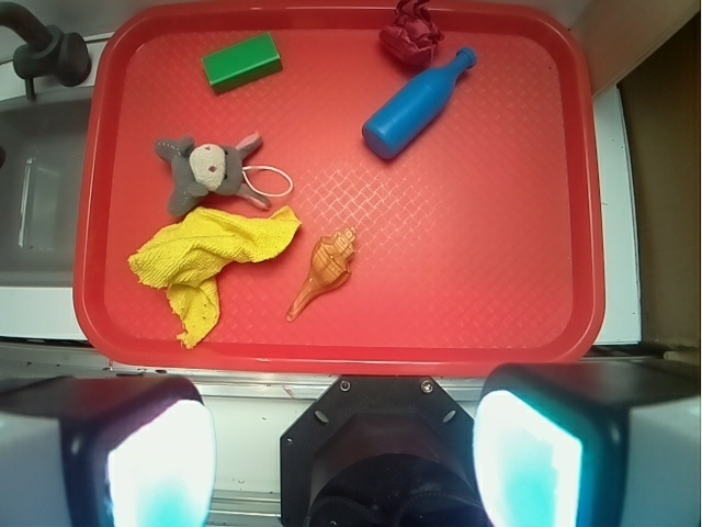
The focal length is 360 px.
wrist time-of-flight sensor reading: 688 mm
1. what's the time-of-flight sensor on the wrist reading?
it's reading 688 mm.
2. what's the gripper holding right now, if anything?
nothing, it's empty
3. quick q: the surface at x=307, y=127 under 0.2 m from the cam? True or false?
false
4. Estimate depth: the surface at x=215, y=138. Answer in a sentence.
The depth is 0.298 m.
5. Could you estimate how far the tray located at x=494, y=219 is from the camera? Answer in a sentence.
The depth is 0.285 m.
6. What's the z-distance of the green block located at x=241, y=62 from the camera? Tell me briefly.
Roughly 0.291 m from the viewpoint.
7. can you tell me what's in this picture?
a red tray seen from above with a green block, a grey stuffed animal, a yellow cloth, an orange-brown shell, a blue bottle and a crumpled dark red thing on it, with gripper fingers at the bottom edge.
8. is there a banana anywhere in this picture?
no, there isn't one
